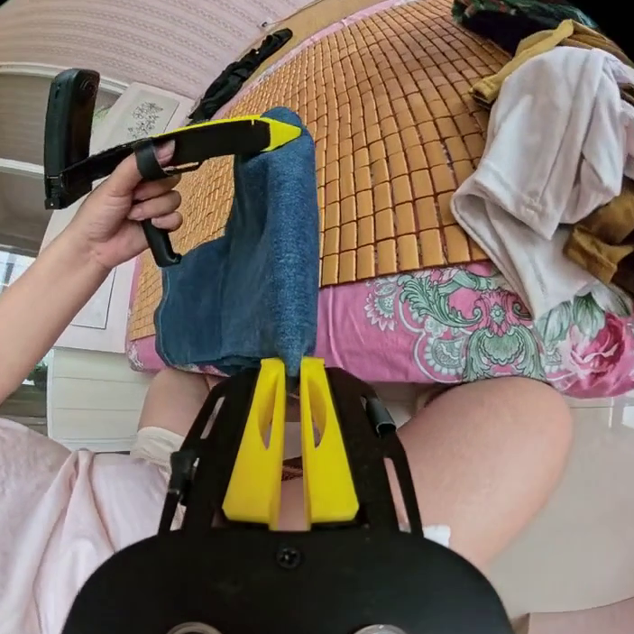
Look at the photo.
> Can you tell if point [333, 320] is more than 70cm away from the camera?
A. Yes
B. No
B
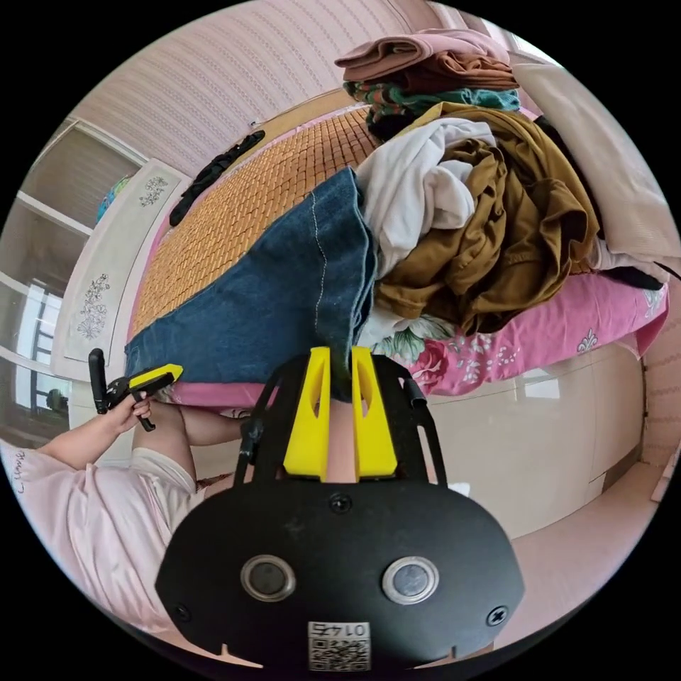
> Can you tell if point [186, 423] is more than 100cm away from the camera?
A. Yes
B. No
B
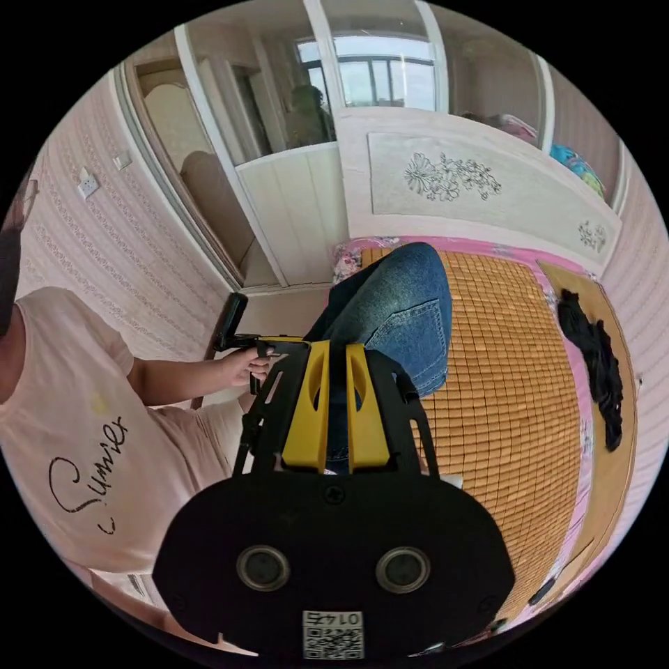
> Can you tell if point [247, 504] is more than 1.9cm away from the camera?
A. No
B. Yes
B
